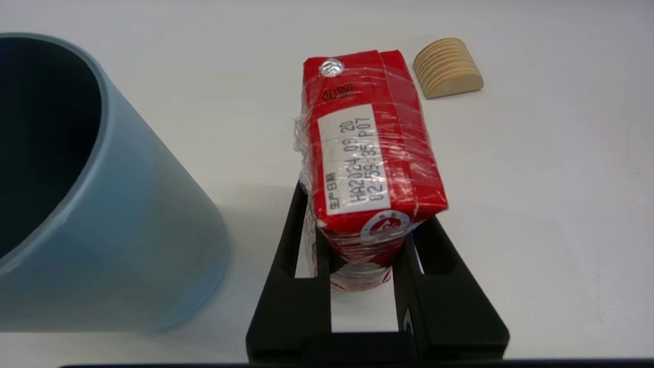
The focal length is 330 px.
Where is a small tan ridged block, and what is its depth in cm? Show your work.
Pixel: (449, 69)
Endpoints: (435, 41), (456, 94)
Size in pixels = √((456 - 435)² + (94 - 41)²) = 57 px
Physical size ≈ 3.7 cm
Distance from the camera = focal length × physical size / size in pixels = 330 × 3.7 / 57 = 21.4 cm
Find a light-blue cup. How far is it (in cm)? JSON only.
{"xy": [102, 204], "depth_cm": 7.3}
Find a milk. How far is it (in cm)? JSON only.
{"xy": [370, 154], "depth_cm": 7.3}
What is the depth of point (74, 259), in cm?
7.2
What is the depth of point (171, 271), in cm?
11.4
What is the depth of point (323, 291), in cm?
7.2
